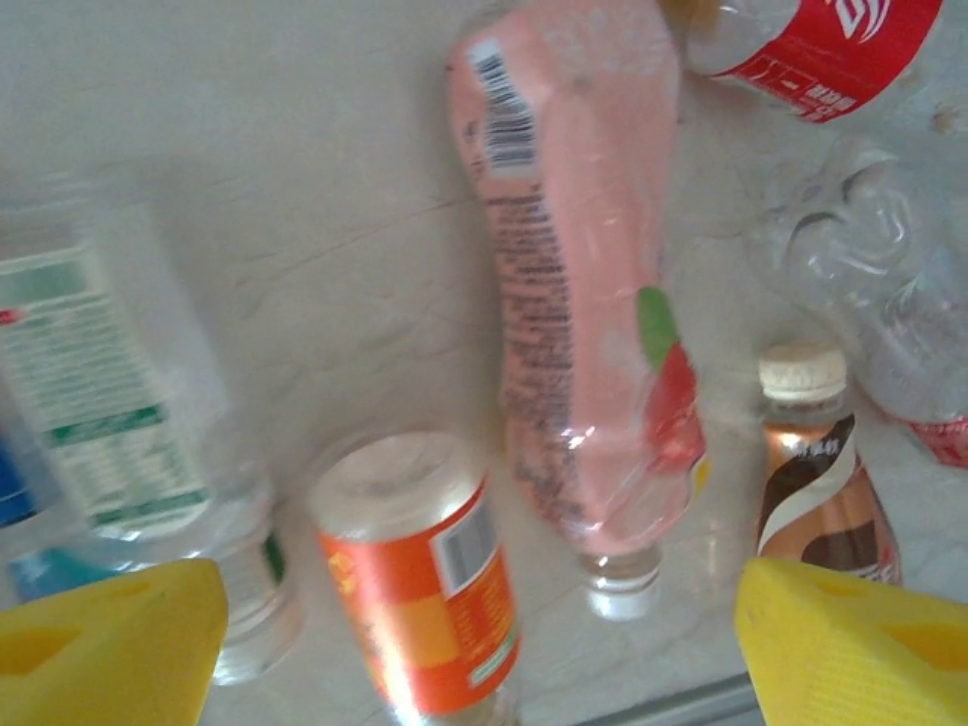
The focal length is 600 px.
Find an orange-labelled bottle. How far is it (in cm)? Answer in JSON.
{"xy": [425, 581], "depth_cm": 17.5}
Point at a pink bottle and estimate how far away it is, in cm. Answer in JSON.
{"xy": [590, 289], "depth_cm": 16.4}
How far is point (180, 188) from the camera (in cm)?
18.5
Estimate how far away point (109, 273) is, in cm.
12.8
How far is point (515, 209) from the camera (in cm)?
16.7
